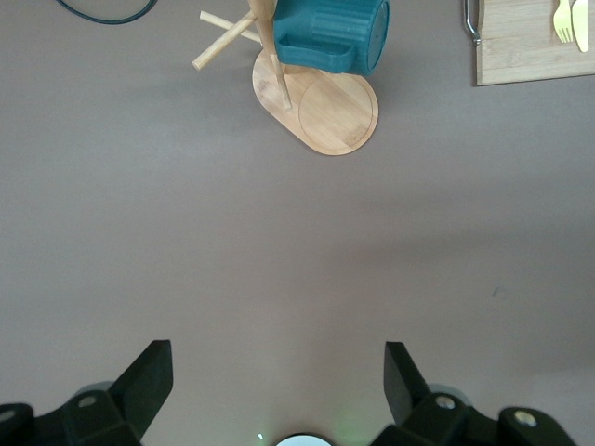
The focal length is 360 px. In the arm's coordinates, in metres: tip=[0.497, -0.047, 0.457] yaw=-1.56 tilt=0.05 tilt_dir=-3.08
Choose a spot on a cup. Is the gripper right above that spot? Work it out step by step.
Cup: pixel (335, 34)
Spot straight below the gripper: (294, 226)
Offset right in the picture ~ 0.046 m
Offset up in the picture ~ 0.216 m
Picture right, in the arm's axes = (cos(yaw), sin(yaw)) = (cos(-1.56), sin(-1.56)) = (0.011, -1.000)
Picture up, in the arm's axes = (-sin(yaw), cos(yaw)) = (1.000, 0.011)
Move = offset right * picture right + offset up * picture up = 0.046 * (0.011, -1.000) + 0.216 * (1.000, 0.011) = (0.217, -0.044) m
Goal = tip + move = (0.497, -0.047) + (0.217, -0.044) = (0.714, -0.091) m
Distance to move = sqrt(0.217**2 + (-0.044)**2) = 0.221 m
Lined up (within 0.02 m)? 0.221 >= 0.02, so no
